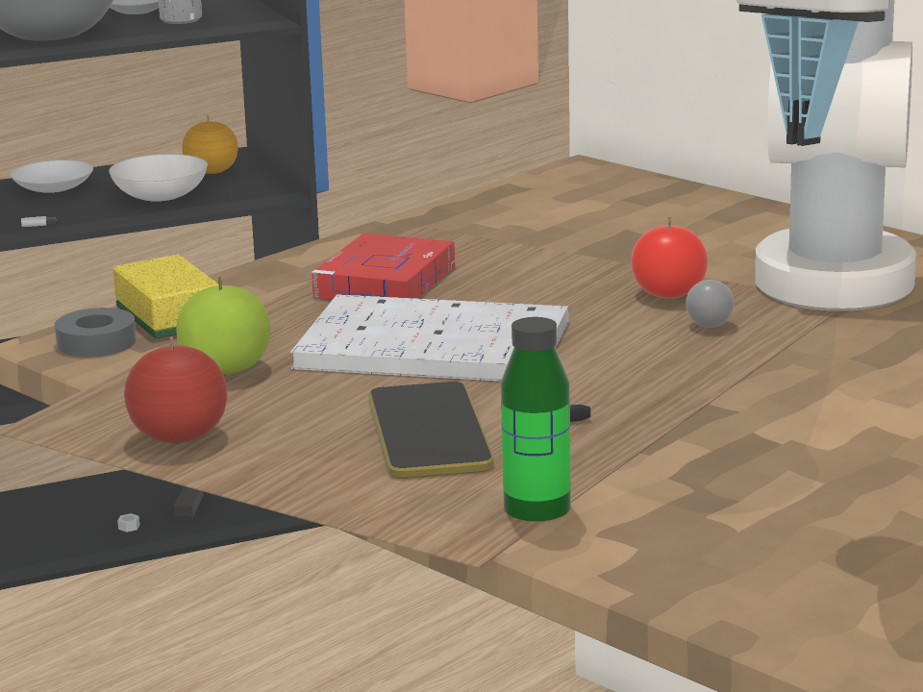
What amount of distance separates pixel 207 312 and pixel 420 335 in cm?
17.8

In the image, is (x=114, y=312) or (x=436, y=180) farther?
(x=436, y=180)

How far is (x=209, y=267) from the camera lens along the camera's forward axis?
12.897 ft

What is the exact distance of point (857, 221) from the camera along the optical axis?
71.49 inches

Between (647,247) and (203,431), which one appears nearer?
(203,431)

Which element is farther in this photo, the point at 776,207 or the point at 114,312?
the point at 776,207

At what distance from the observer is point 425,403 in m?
1.634

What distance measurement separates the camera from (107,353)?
5.812 ft

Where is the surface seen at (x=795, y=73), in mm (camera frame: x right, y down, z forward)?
(214, -175, 1381)

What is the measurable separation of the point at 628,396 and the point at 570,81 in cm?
68.5

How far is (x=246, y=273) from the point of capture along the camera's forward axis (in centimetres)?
195.5

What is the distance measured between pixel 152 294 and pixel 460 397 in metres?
0.309

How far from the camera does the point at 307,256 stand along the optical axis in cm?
199.6

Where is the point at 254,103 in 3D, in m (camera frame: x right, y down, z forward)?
(-0.281, -0.329, 2.922)

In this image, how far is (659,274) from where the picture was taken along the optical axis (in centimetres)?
182.7

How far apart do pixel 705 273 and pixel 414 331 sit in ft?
0.874

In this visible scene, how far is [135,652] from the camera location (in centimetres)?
260.0
